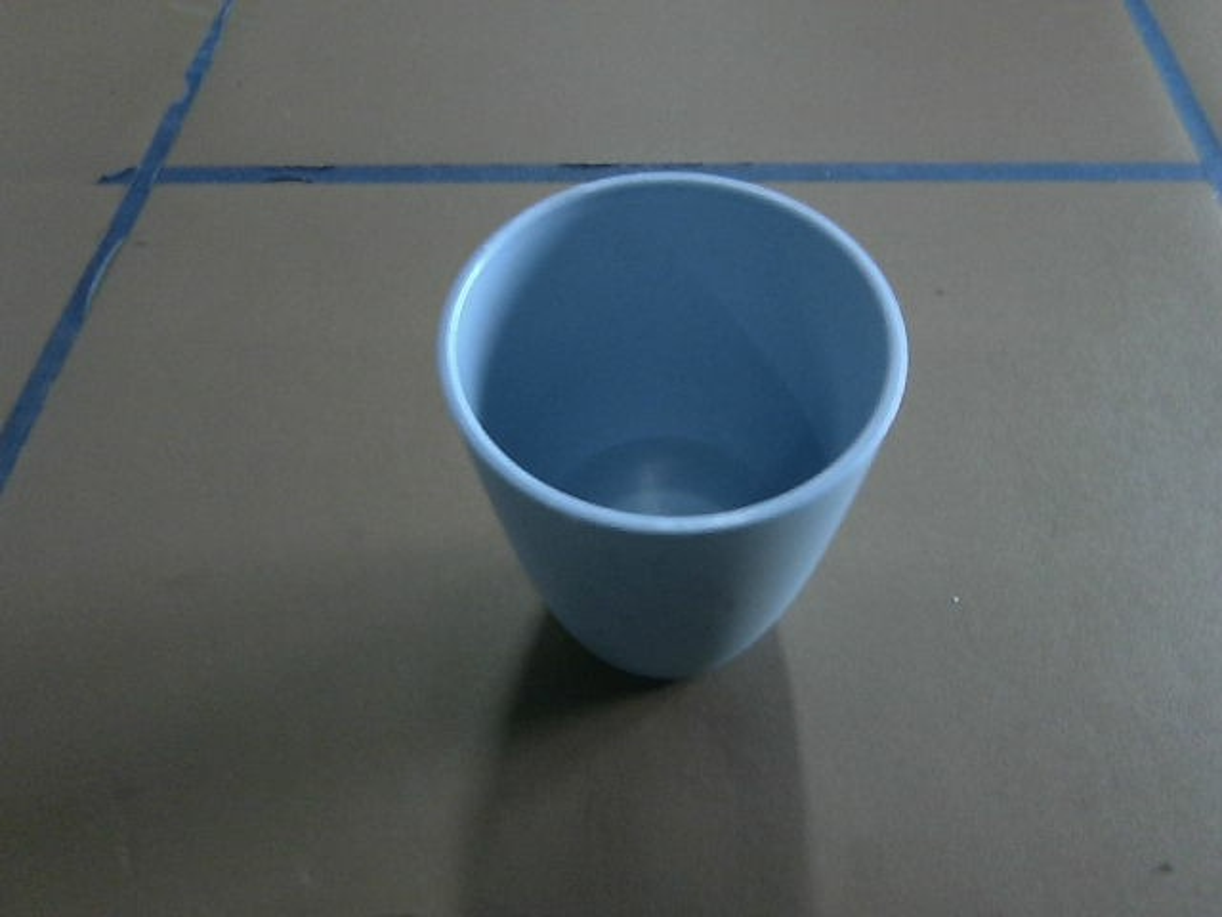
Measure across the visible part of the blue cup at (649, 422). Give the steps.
Actual span ~ 7.7 cm
Opposite edges: (492, 501), (896, 300)
Span in the image = sqrt((896 - 492)**2 + (501 - 300)**2) = 451 px
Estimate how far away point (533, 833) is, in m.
0.205
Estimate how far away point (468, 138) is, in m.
0.345
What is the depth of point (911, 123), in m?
0.339
